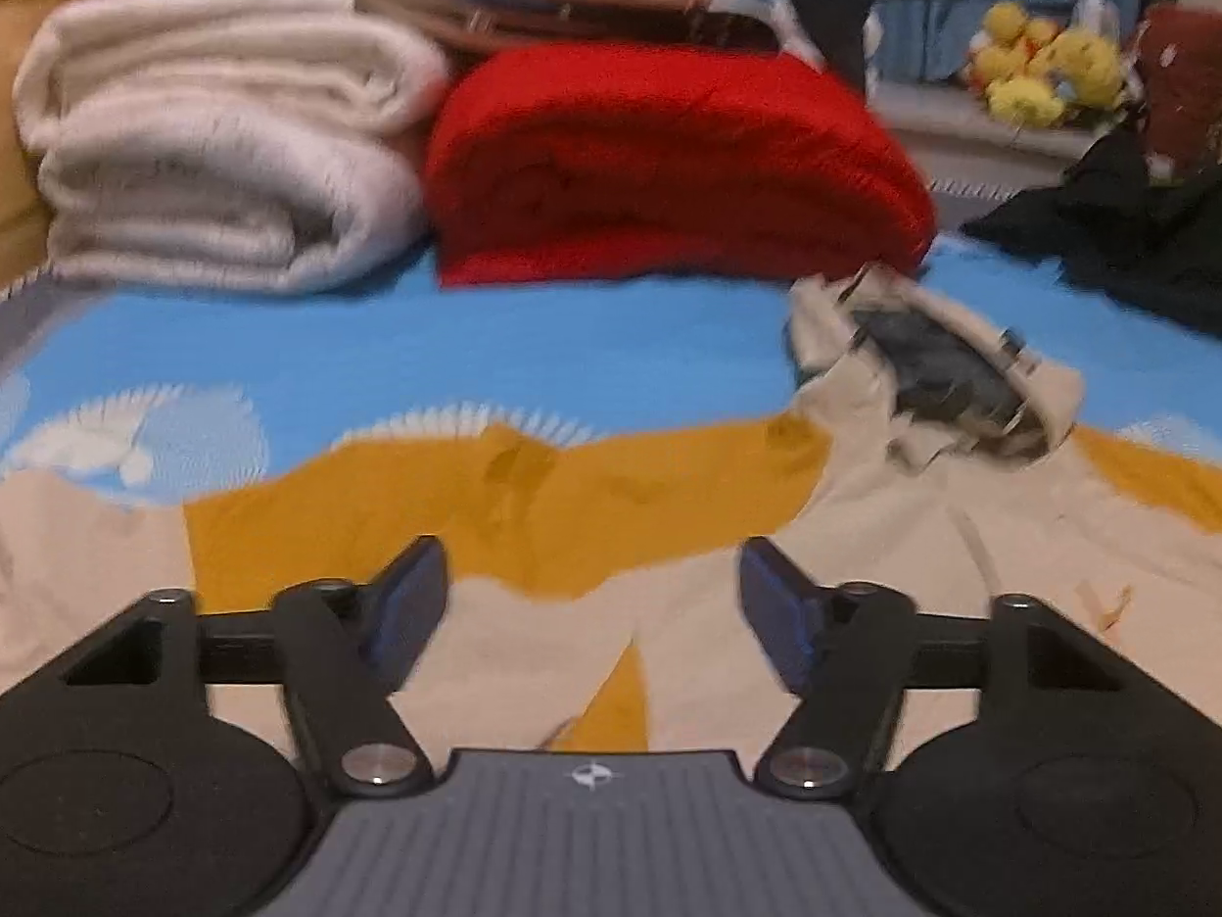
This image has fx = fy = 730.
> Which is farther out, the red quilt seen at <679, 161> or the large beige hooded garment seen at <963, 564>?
The red quilt
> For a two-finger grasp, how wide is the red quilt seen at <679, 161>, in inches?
10.0 inches
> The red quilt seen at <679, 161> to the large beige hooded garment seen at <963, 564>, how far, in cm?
48.8 centimeters
